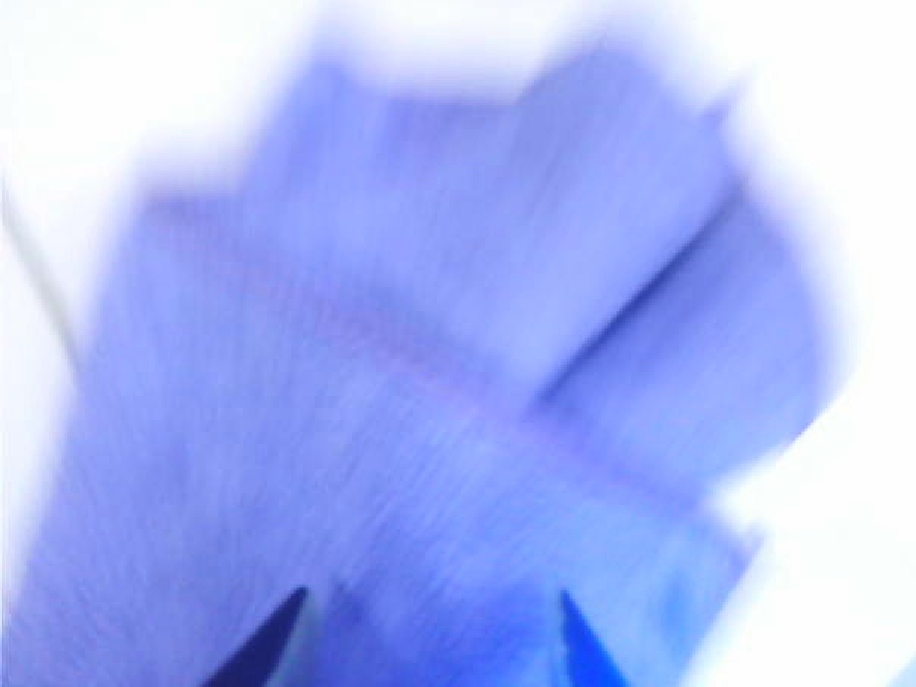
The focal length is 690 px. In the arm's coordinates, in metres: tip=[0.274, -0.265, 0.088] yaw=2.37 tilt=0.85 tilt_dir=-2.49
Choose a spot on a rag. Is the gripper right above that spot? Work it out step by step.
Rag: at (457, 340)
Where the gripper would land: (406, 585)
Offset right in the image ≈ 0.009 m
Offset up in the image ≈ 0.056 m
Image right, in the arm's axes = (cos(yaw), sin(yaw)) = (cos(2.37), sin(2.37)) = (-0.717, 0.697)
Image up, in the arm's axes = (-sin(yaw), cos(yaw)) = (-0.697, -0.717)
Move = offset right · image right + offset up · image up = 0.009 · (-0.717, 0.697) + 0.056 · (-0.697, -0.717) = (-0.045, -0.034) m
Target = tip + move = (0.274, -0.265) + (-0.045, -0.034) = (0.229, -0.299) m
Distance to move = √((-0.045)² + (-0.034)²) = 0.056 m
Lined up (within 0.02 m)? 0.056 ≥ 0.02, so no
